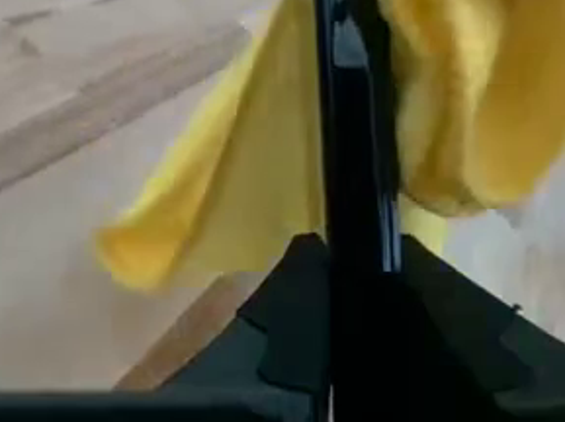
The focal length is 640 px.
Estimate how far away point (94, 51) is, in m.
0.291
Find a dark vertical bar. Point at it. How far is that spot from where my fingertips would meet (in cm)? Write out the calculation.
Where the fingertips would meet: at (363, 271), depth ≈ 11.0 cm
Dark vertical bar: at (358, 342), depth ≈ 8.5 cm
Forward = object depth - fingertip depth = 8.5 - 11.0 = -2.5 cm
Right of the fingertips ≈ -0.3 cm
Down from the fingertips ≈ 0.6 cm
Distance = √(forward² + right² + down²) = √((-2.5)² + (-0.3)² + 0.6²) = 2.6 cm
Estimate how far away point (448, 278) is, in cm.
8.7
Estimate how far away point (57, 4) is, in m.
0.295
